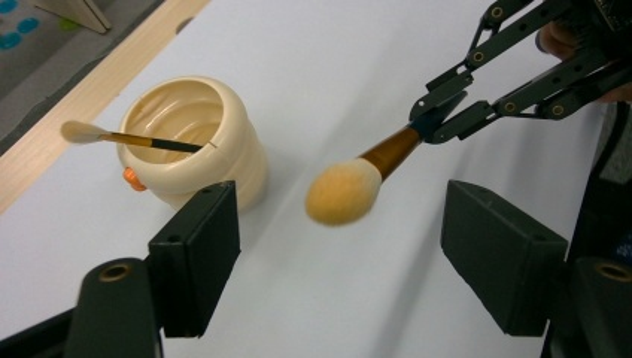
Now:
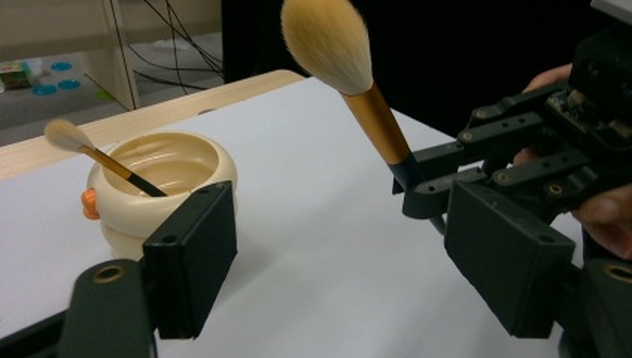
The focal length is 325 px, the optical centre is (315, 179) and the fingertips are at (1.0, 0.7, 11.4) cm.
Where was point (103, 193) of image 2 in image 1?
[139, 168]
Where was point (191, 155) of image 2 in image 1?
[193, 97]
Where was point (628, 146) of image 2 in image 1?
out of view
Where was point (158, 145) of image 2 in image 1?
[159, 99]
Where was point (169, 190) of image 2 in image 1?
[189, 133]
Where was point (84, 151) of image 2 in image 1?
[103, 138]
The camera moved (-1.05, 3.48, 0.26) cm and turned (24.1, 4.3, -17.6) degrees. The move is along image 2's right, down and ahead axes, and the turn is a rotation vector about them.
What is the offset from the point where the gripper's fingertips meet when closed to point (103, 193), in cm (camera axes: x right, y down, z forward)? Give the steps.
Match in image 1: (139, 168)
Lens distortion: small
Corrected for the turn = (139, 168) rotated by (-24.1, -4.3, 17.6) degrees = (89, 247)
Parallax in y = 247 - 193 = 54 px
Pixels from centre = 247 - 179 = 68 px
Depth = (focal length * move down - pixels from centre * move ahead) / parallax = (325 * 3.48 - 68 * 0.26) / 54 = (1131 - 17.68) / 54 = 1113.32 / 54 = 20.6 cm
Right of the camera ≈ -13.6 cm
Down from the camera ≈ 0.9 cm
From the fingertips = (right, down, depth) - fingertips = (-13.6, 0.9, 20.6) - (1.0, 0.7, 11.4) = (-14.6, 0.2, 9.2) cm
Would the fingertips close on that exact spot? no
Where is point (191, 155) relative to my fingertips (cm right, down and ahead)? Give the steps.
Match in image 1: (193, 97)
Lens distortion: small
Corrected for the turn = (193, 97) rotated by (-24.1, -4.3, 17.6) degrees = (180, 197)
Parallax in y = 197 - 155 = 42 px
Pixels from centre = 197 - 179 = 18 px
Depth = (focal length * move down - pixels from centre * move ahead) / parallax = (325 * 3.48 - 18 * 0.26) / 42 = (1131 - 4.68) / 42 = 1126.32 / 42 = 26.8 cm
Right of the camera = (x - centre x) * depth / focal length = (191 - 315) * 26.8 / 325 = -10.2 cm
Down from the camera = (y - centre y) * depth / focal length = (155 - 179) * 26.8 / 325 = -2.0 cm
From the fingertips = (right, down, depth) - fingertips = (-10.2, -2.0, 26.8) - (1.0, 0.7, 11.4) = (-11.2, -2.7, 15.4) cm
Would the fingertips close on that exact spot? no
